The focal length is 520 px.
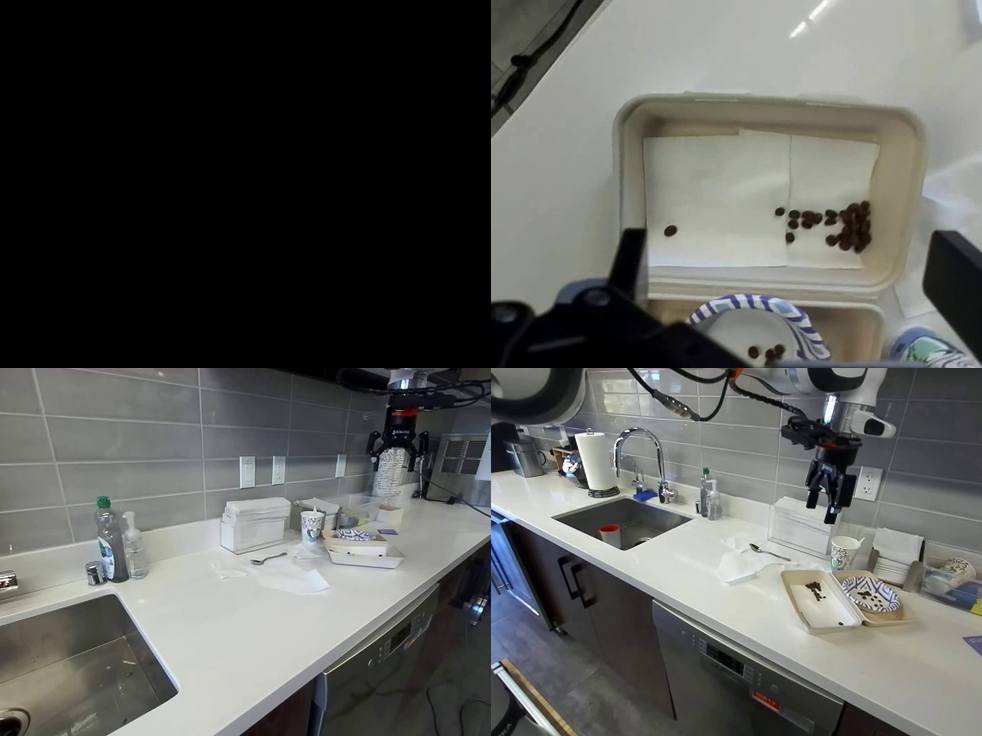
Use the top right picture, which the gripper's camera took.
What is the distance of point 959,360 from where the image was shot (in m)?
0.43

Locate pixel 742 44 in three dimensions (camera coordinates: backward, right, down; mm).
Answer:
(-428, 4, -114)

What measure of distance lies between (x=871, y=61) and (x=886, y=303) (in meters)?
0.22

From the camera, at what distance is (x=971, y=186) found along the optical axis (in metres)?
0.47

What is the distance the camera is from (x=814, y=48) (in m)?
0.43

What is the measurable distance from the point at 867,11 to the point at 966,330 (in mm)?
344

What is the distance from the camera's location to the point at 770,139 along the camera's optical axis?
17.43 inches

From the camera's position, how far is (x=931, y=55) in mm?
444

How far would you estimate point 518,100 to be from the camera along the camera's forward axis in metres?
1.26

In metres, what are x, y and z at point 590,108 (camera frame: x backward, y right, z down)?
(-0.430, -0.123, -0.064)

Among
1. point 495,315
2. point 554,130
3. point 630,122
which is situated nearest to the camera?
point 495,315

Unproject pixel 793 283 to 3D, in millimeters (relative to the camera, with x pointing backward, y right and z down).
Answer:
(-441, 47, 84)

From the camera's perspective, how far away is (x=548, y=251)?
0.46 metres

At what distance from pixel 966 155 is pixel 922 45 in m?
0.10

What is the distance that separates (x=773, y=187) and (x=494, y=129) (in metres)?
1.05

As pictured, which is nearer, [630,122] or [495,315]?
[495,315]

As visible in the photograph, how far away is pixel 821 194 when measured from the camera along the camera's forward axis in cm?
45.9

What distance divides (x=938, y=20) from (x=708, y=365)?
0.42 metres

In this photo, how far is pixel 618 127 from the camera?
0.39 meters

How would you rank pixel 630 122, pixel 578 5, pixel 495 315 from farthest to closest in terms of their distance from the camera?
pixel 578 5, pixel 630 122, pixel 495 315

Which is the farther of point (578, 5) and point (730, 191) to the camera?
point (578, 5)

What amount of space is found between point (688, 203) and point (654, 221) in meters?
0.04
